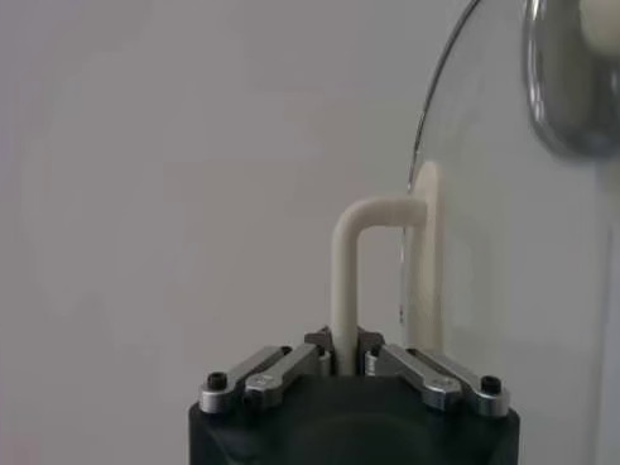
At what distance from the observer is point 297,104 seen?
0.570 m

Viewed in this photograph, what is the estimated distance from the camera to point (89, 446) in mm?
583

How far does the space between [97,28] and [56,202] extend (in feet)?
0.826

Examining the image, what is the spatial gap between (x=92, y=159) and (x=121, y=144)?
0.047 m

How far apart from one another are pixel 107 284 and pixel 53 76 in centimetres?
30.3

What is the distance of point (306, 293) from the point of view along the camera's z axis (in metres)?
0.569

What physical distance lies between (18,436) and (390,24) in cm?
76.9

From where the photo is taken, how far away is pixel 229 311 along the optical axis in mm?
574

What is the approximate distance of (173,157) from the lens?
1.903ft

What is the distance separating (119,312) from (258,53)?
1.328 ft

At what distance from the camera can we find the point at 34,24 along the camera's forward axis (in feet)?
1.957

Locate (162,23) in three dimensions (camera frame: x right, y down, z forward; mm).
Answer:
(-206, -292, 587)

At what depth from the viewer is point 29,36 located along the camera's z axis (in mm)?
596

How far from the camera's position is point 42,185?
23.31 inches

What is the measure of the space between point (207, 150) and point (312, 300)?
0.250 metres

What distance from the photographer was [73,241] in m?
0.588

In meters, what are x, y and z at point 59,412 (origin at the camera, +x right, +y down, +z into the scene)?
(-0.347, 0.250, 0.586)

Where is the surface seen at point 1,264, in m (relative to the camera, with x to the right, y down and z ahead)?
(-0.431, 0.045, 0.595)
